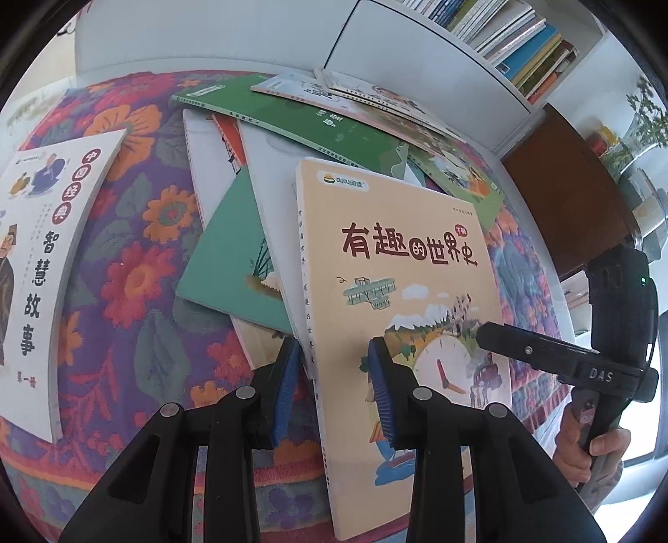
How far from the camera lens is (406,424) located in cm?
6.8

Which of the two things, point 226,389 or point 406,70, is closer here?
point 226,389

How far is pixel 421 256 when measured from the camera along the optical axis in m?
0.162

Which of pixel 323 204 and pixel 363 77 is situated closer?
pixel 323 204

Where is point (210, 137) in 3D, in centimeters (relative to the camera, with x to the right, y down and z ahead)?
(-9.8, -11.4, 16.8)

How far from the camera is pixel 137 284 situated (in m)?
0.114

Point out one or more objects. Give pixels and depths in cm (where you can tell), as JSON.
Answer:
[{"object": "white storybook", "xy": [46, 251]}, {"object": "brown cabinet", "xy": [568, 188]}, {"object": "tan picture book", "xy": [401, 301], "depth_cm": 14.6}]

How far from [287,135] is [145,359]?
180 millimetres

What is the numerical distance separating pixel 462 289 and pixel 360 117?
19.6 centimetres

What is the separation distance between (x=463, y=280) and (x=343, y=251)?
0.099m

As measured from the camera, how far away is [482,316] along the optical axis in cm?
17.2

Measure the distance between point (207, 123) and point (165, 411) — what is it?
0.214m

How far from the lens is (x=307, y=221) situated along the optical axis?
13.7 cm

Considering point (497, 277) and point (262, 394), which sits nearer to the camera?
point (262, 394)

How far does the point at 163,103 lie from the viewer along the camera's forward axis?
17.2cm

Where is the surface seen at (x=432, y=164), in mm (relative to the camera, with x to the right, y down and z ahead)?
(121, -136, 268)

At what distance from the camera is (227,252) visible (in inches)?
5.18

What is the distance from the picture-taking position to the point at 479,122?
44.5 centimetres
